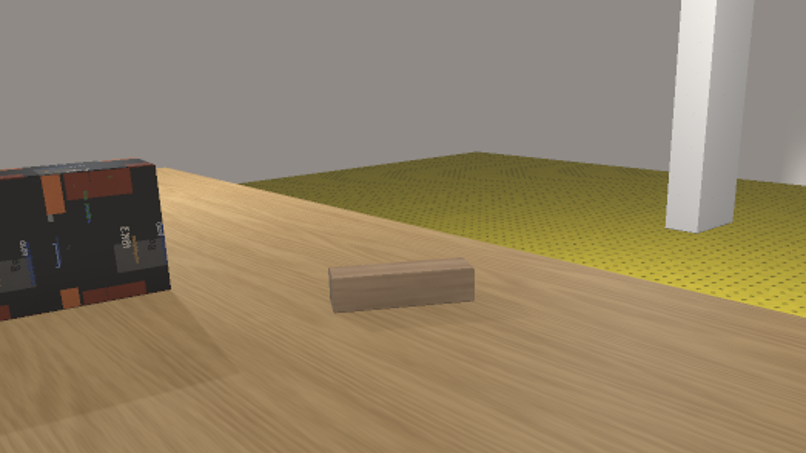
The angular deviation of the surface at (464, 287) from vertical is 0 deg.
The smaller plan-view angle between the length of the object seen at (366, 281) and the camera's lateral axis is 10 deg.
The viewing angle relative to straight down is 77 deg.
